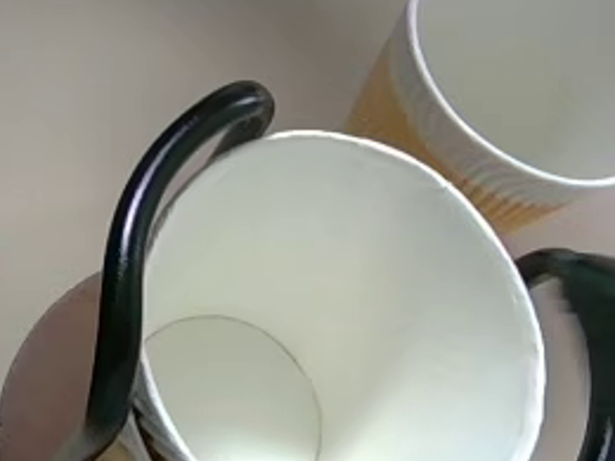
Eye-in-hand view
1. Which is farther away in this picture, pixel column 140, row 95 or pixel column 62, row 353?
pixel column 140, row 95
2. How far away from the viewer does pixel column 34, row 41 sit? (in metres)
0.272
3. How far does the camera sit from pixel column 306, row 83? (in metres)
0.294
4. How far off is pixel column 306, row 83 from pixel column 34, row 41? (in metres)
0.085
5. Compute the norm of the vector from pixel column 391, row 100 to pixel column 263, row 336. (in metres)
0.070
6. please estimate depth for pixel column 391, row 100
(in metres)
0.241
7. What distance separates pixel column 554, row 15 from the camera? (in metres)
0.258
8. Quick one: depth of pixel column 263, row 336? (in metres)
0.251
